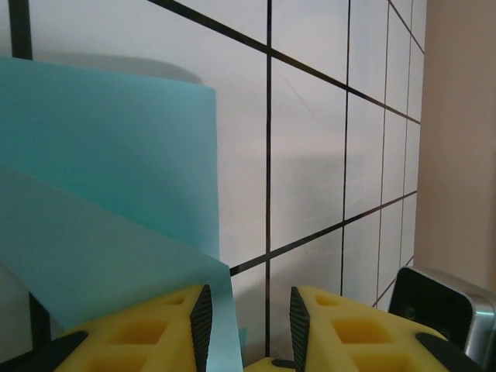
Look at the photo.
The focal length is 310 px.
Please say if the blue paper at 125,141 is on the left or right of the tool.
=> left
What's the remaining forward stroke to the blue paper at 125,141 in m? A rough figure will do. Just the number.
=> 0.02
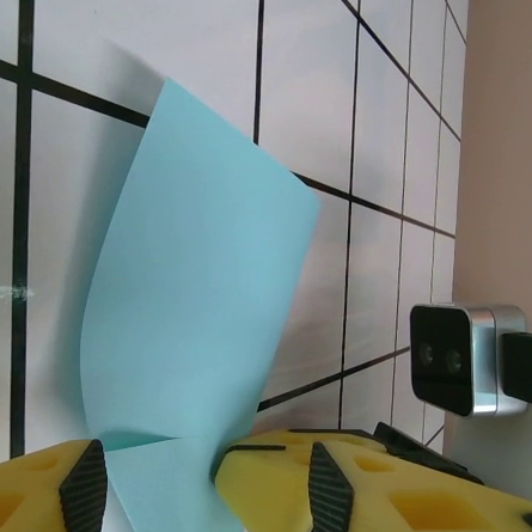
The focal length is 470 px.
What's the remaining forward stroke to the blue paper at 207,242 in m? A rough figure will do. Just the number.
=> 0.09
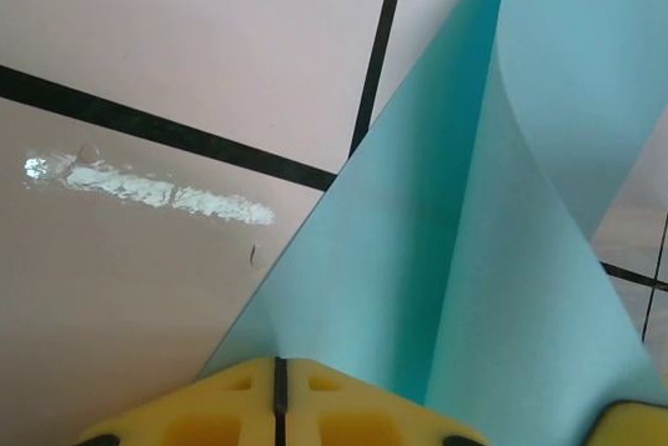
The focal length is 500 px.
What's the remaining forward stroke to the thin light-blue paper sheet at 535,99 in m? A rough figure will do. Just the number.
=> 0.06
